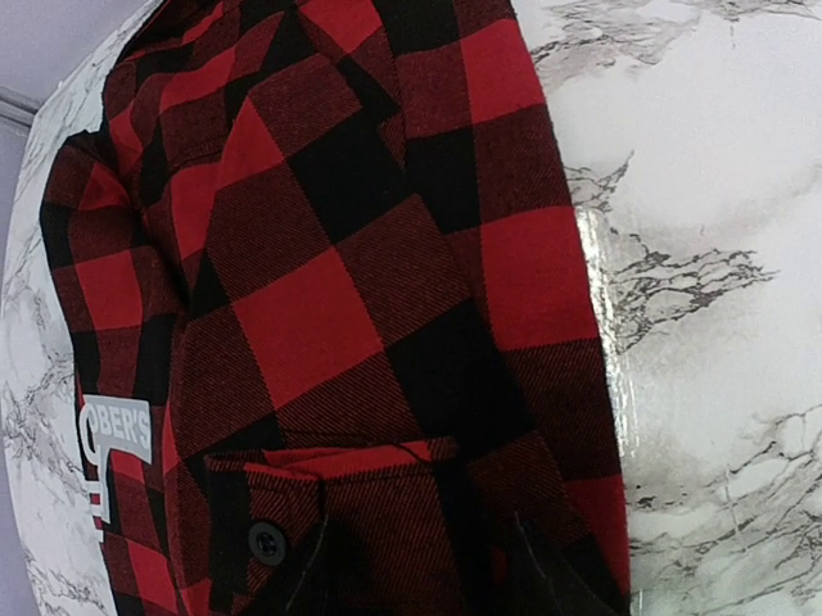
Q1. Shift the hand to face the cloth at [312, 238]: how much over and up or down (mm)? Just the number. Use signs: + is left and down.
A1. (35, -54)

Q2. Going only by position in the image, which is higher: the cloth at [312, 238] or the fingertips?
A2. the cloth at [312, 238]

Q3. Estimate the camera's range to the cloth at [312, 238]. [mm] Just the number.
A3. 135

